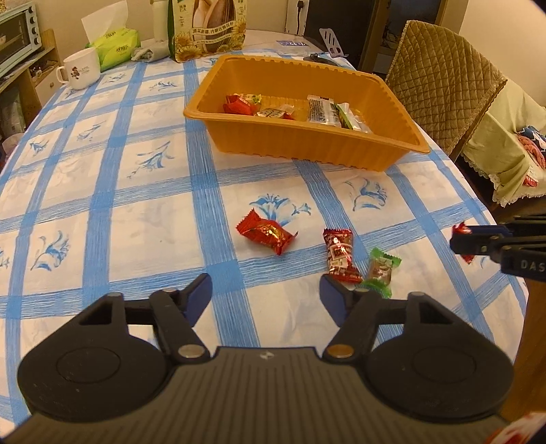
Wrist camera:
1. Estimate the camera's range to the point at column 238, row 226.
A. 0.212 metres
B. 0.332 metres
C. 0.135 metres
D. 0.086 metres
A
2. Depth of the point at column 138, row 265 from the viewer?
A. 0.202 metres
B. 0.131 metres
A
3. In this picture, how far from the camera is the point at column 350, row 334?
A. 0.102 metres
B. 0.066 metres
B
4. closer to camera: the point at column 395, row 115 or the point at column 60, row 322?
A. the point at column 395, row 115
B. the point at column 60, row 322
B
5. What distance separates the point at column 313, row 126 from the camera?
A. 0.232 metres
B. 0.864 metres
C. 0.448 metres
A
